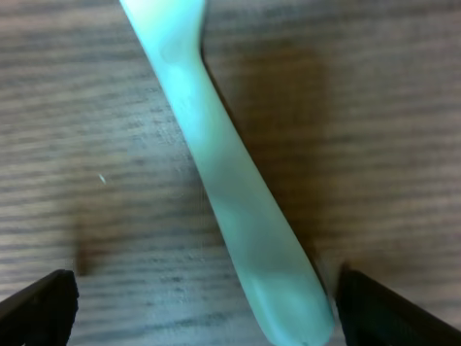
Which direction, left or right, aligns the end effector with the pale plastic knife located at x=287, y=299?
right
